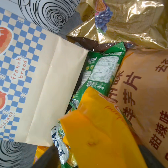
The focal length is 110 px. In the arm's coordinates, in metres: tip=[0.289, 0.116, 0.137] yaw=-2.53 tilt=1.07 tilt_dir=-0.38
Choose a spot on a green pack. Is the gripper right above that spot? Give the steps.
Green pack: pixel (101, 70)
Spot straight below the gripper: (143, 142)
Gap right in the picture ≈ -0.065 m
Gap up in the picture ≈ 0.126 m
Picture right, in the arm's axes = (cos(yaw), sin(yaw)) = (cos(-2.53), sin(-2.53)) = (-0.819, -0.574)
Picture up, in the arm's axes = (-sin(yaw), cos(yaw)) = (0.574, -0.819)
Move = gap right × picture right + gap up × picture up = -0.065 × (-0.819, -0.574) + 0.126 × (0.574, -0.819) = (0.126, -0.066) m
Goal = tip + move = (0.289, 0.116) + (0.126, -0.066) = (0.415, 0.050) m
Distance to move = √(0.126² + (-0.066)²) = 0.142 m
Lined up (within 0.02 m)? 0.142 ≥ 0.02, so no
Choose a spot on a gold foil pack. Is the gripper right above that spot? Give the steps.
Gold foil pack: pixel (130, 16)
Spot straight below the gripper: (143, 142)
Gap right in the picture ≈ 0.016 m, ignoring height (the point only appears left of the landing spot because of the viewpoint)
Gap up in the picture ≈ 0.192 m
Picture right, in the arm's axes = (cos(yaw), sin(yaw)) = (cos(-2.53), sin(-2.53)) = (-0.819, -0.574)
Picture up, in the arm's axes = (-sin(yaw), cos(yaw)) = (0.574, -0.819)
Move = gap right × picture right + gap up × picture up = 0.016 × (-0.819, -0.574) + 0.192 × (0.574, -0.819) = (0.097, -0.166) m
Goal = tip + move = (0.289, 0.116) + (0.097, -0.166) = (0.386, -0.050) m
Distance to move = √(0.097² + (-0.166)²) = 0.192 m
Lined up (within 0.02 m)? 0.192 ≥ 0.02, so no
